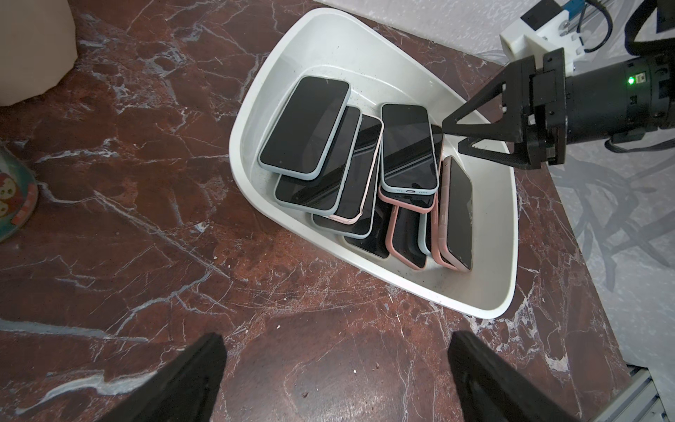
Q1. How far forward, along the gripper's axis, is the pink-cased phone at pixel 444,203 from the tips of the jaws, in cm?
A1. 23.2 centimeters

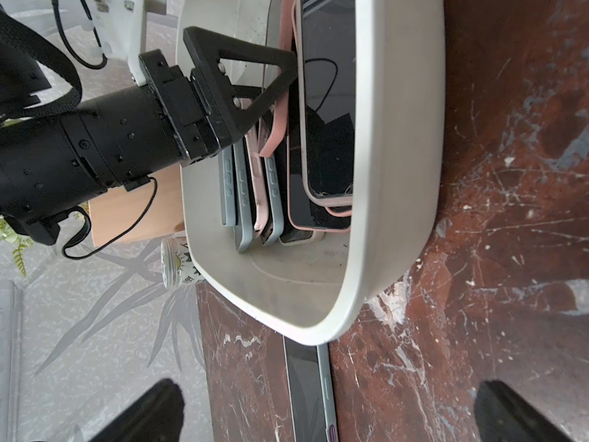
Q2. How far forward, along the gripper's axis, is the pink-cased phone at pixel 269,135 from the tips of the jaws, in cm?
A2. 21.3 centimeters

